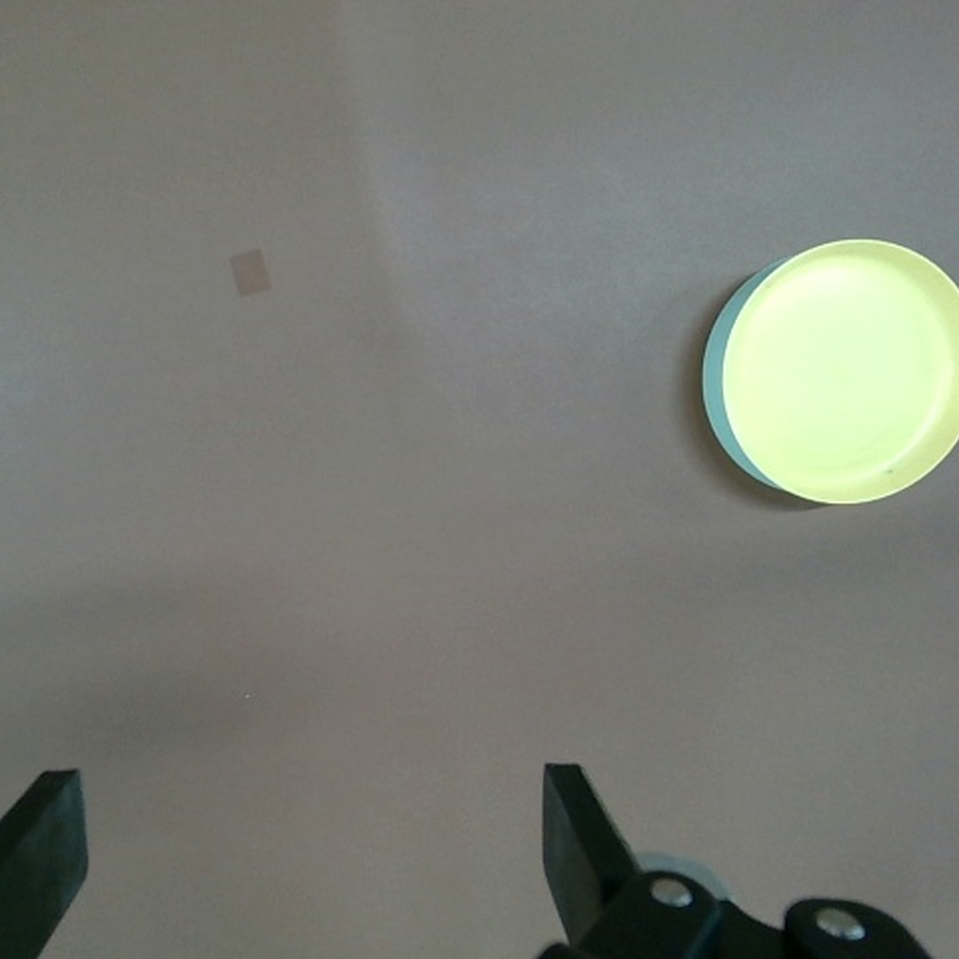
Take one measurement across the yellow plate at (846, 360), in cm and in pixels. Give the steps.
True size ≈ 18.5 cm
Edge pixels: (843, 242), (843, 502)
Apparent size = 502 − 242 = 260 px
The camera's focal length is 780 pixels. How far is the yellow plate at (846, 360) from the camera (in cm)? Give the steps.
Depth = focal length × true size ÷ apparent size = 780 × 18.5 ÷ 260 = 55.5 cm
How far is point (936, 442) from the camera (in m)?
0.562
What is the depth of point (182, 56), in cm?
54.3
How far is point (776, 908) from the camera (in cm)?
61.9
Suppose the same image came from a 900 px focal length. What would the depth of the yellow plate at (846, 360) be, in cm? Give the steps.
Depth = focal length × true size ÷ apparent size = 900 × 18.5 ÷ 260 = 64.0 cm
